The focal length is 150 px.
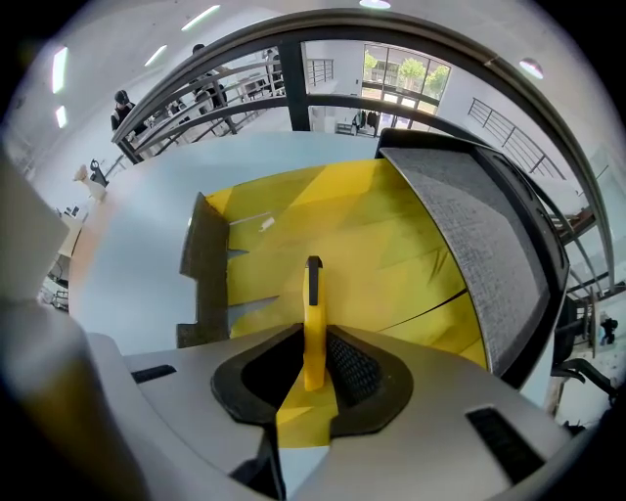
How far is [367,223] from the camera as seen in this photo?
0.141 m

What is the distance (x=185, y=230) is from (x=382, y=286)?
0.253 m

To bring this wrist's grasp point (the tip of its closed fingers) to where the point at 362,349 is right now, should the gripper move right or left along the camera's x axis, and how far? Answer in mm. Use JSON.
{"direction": "right", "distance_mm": 33}

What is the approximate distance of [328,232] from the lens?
0.460 ft

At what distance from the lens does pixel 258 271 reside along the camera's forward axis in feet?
0.428

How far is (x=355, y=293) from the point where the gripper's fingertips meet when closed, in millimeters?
46

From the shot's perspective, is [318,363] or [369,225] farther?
[369,225]

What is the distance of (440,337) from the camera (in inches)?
3.72

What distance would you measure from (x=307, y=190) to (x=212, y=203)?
0.093 m

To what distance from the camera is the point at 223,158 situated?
23.8 centimetres

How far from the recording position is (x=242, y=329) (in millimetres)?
111

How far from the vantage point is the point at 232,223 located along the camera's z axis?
0.153m

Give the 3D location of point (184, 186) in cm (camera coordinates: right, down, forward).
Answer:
(-25.1, -12.6, 21.8)

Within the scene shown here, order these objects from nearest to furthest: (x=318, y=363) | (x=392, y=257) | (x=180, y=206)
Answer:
1. (x=318, y=363)
2. (x=392, y=257)
3. (x=180, y=206)

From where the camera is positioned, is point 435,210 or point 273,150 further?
point 273,150

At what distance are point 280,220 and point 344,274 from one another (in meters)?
0.083

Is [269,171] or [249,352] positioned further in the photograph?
[269,171]

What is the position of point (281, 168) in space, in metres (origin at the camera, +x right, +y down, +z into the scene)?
(-0.049, -0.121, 0.197)

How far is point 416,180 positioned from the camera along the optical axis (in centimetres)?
9.0

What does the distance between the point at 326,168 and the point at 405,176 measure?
6.5cm

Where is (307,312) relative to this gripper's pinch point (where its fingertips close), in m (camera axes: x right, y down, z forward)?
(0.002, -0.007, 0.001)

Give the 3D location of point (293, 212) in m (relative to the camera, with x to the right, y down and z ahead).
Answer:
(-0.021, -0.040, 0.149)

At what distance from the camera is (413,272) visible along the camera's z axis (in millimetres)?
119

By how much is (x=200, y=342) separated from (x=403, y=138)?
226mm

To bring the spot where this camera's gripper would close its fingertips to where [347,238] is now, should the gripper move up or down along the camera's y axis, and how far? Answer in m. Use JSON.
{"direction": "up", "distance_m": 0.065}

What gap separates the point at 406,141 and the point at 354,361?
173mm

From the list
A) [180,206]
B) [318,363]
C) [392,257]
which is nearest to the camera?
[318,363]
